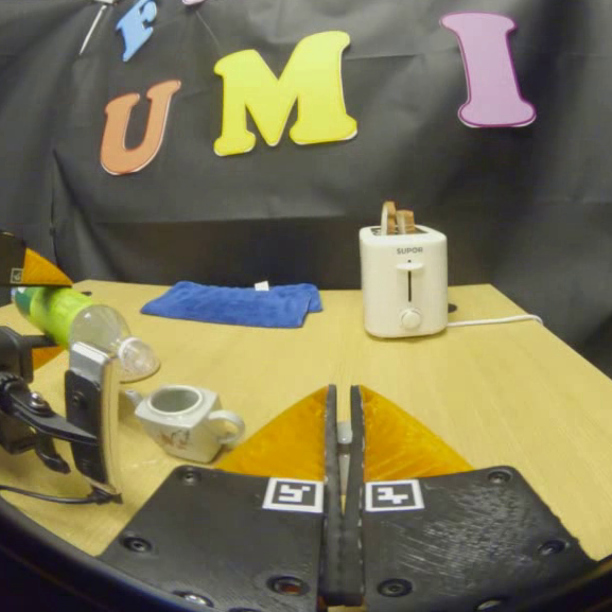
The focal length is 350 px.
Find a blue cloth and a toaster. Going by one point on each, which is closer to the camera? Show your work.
Blue cloth: at (232, 303), depth ≈ 65.4 cm
Toaster: at (404, 279), depth ≈ 46.8 cm
Compare the depths: 46.8 < 65.4
Closer to the camera: toaster
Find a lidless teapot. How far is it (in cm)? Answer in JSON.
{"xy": [187, 420], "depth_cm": 20.4}
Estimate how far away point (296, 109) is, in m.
0.706
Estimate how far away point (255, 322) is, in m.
0.570
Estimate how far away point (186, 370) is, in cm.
39.2
